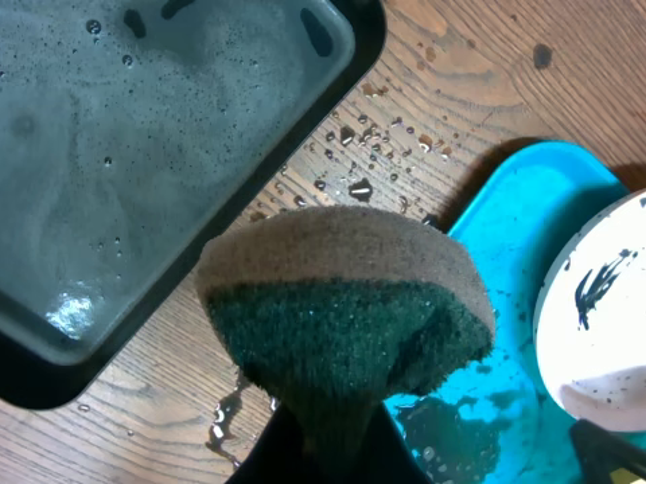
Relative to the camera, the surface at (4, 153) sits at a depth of 8.9 inches.
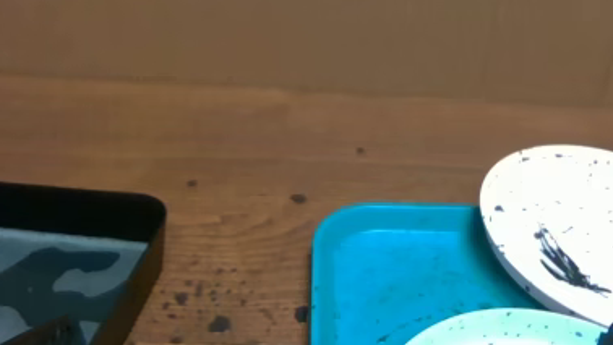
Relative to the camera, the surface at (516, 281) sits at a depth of 12.3 inches.
